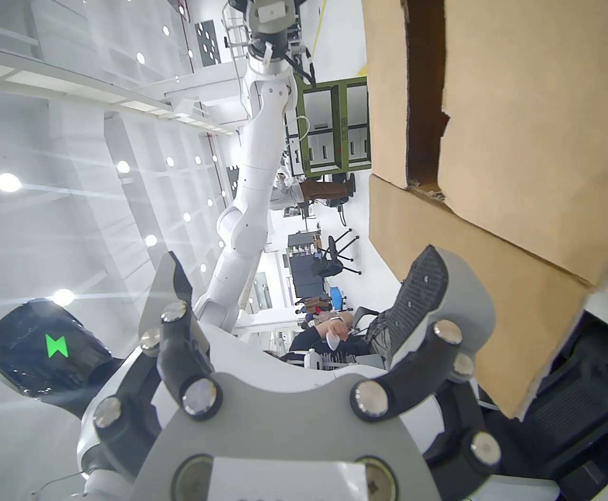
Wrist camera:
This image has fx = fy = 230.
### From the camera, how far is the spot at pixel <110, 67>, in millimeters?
Looks like 3457 mm.

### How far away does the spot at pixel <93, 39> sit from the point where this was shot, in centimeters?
Depth: 312.8 cm.

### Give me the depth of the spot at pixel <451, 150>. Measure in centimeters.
Somewhere near 15.7 cm.

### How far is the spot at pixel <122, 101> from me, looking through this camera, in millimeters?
Close to 3787 mm.

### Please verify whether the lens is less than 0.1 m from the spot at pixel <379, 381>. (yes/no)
Yes

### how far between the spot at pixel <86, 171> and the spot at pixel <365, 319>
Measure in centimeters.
Best guess: 445.5 cm.

